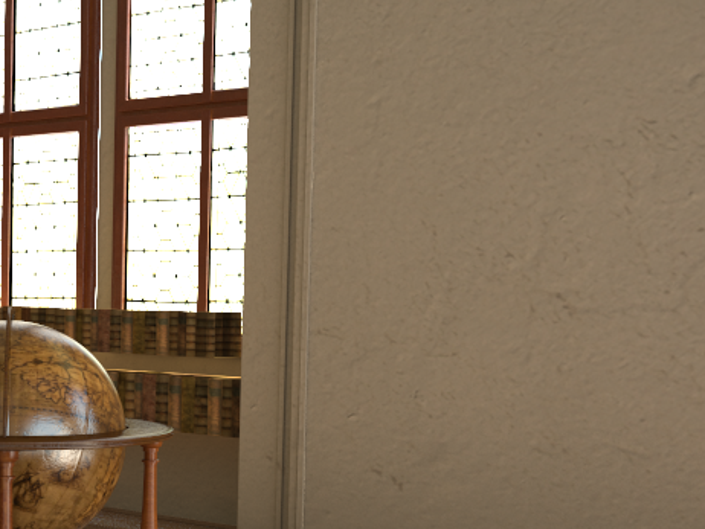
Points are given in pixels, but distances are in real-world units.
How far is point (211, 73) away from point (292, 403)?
2641 mm

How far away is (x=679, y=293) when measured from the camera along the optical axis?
21.1ft

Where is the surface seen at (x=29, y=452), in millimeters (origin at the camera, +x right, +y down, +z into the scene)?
(-1151, 667, 4718)

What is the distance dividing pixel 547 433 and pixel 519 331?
0.52 meters

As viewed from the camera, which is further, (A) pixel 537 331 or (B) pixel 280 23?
(B) pixel 280 23

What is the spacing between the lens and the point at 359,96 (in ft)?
24.3

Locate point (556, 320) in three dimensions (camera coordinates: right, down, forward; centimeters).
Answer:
(98, 28, 675)

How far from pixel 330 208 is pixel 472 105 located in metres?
0.97

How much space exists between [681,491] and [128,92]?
16.4 feet

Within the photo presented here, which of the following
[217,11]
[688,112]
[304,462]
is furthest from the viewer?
[217,11]

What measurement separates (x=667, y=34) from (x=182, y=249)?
3887 millimetres

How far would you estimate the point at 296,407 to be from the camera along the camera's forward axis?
7.54 metres

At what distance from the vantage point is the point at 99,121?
9.75 meters

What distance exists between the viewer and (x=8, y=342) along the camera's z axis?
15.8 feet

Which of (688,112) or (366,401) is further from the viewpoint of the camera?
(366,401)

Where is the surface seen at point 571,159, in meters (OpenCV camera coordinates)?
(1.04, -0.50, 6.76)

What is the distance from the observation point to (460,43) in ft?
23.3

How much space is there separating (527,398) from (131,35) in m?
4.34

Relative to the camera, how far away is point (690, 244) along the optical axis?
21.1 feet

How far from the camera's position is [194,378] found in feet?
27.5

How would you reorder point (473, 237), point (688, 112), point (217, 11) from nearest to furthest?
point (688, 112), point (473, 237), point (217, 11)

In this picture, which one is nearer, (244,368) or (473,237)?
(473,237)

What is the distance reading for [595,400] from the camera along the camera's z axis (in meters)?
6.63
